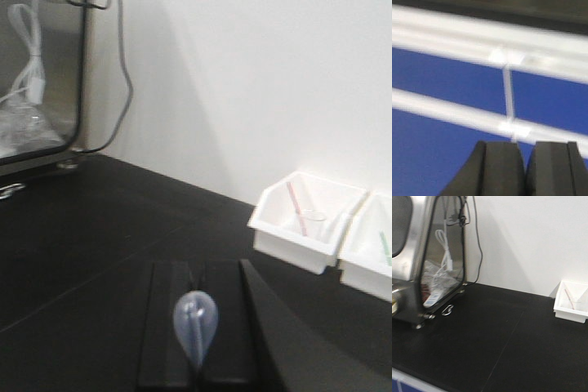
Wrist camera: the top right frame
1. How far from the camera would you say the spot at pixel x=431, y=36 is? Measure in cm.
Roughly 60.0 cm from the viewpoint.
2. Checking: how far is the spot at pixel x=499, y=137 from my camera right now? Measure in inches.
Around 27.1 in.
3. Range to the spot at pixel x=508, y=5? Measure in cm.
Around 49.6 cm.
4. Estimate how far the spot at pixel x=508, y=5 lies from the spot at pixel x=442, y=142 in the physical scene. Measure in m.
Roughly 0.385 m in a straight line.
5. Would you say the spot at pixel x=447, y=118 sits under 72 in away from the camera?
Yes
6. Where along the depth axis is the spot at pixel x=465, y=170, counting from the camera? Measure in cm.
Close to 10.0 cm.
